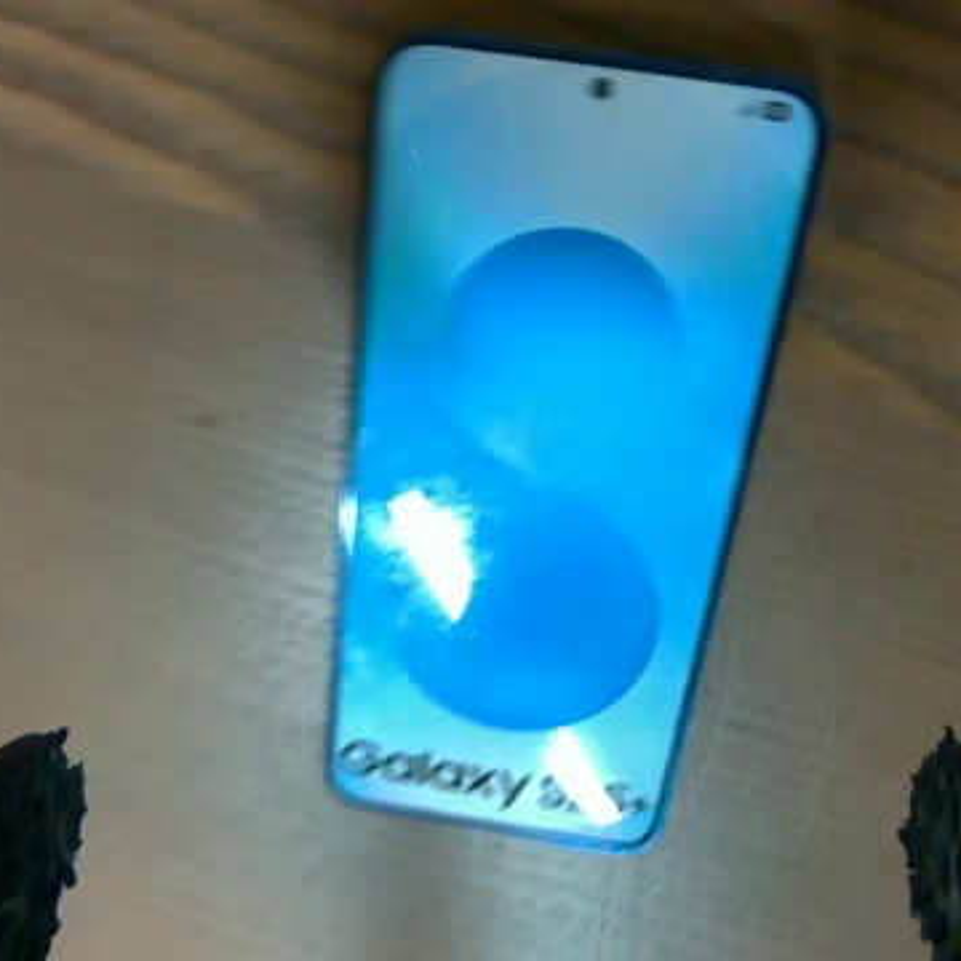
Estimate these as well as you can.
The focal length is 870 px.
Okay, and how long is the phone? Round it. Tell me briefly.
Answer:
The span of the phone along its longest direction is 15 centimeters.
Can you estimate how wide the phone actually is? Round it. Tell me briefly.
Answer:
The real-world width of the phone is close to 7 centimeters.
